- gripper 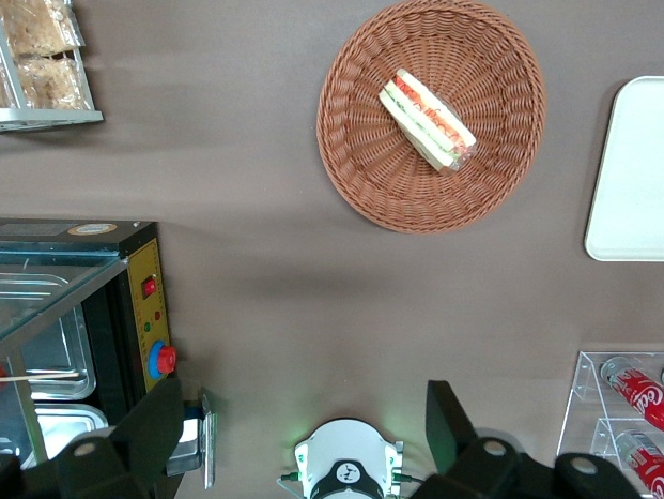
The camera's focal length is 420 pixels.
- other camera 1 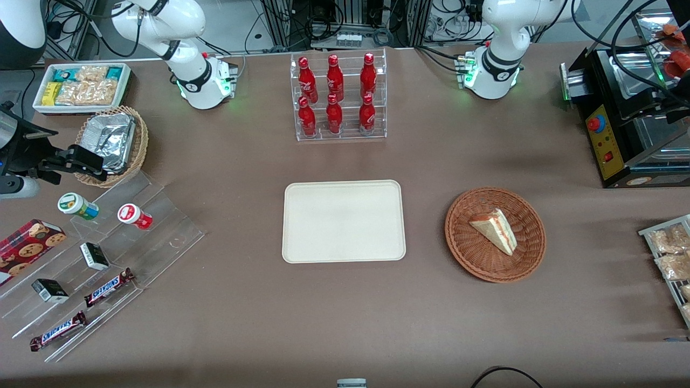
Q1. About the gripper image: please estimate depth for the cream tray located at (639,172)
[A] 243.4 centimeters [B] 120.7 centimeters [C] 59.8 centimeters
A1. [C] 59.8 centimeters

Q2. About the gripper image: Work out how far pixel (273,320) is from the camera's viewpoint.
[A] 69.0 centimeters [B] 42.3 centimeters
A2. [A] 69.0 centimeters

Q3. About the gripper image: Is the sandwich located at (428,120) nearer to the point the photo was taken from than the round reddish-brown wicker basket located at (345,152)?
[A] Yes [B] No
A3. [A] Yes

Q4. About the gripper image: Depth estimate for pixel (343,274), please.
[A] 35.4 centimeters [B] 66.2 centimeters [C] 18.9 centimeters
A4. [B] 66.2 centimeters

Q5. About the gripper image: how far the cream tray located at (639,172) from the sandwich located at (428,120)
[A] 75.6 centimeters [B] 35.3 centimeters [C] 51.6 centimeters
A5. [B] 35.3 centimeters

